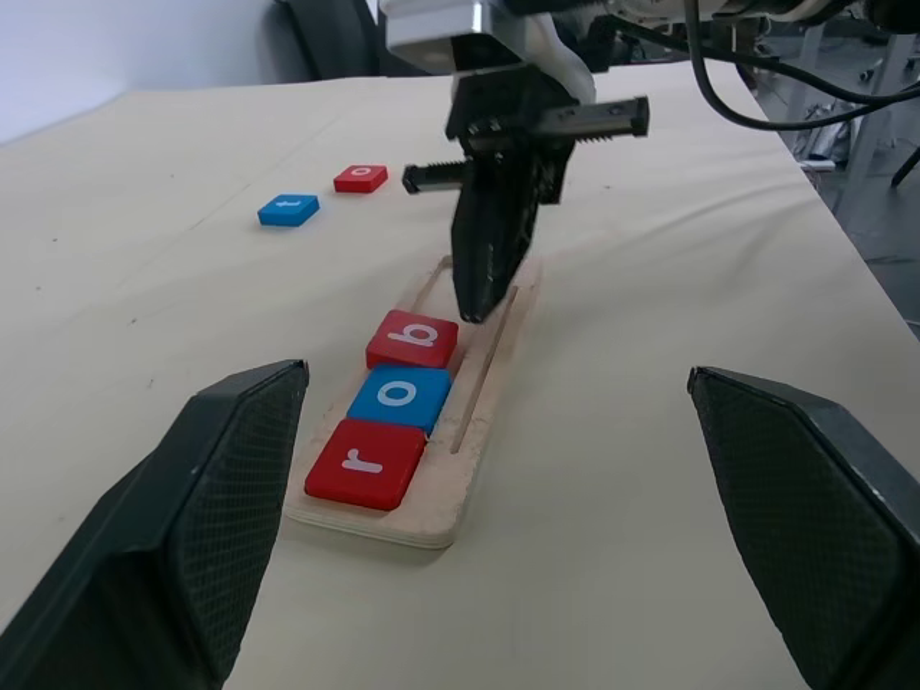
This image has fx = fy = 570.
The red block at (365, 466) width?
30 mm.

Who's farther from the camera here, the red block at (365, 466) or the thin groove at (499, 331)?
The thin groove.

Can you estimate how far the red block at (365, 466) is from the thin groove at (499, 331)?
83 mm.

